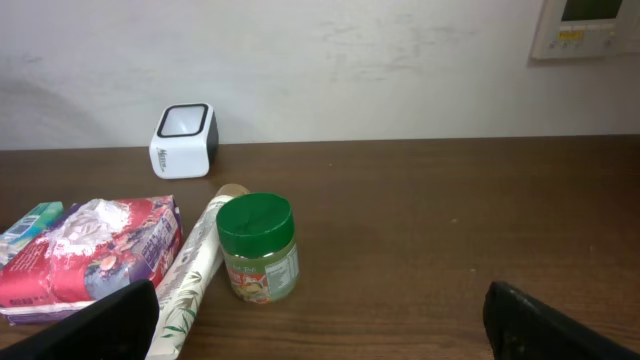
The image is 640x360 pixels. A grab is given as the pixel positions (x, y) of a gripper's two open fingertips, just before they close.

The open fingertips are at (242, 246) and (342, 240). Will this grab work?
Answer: No

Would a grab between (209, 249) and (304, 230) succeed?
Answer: Yes

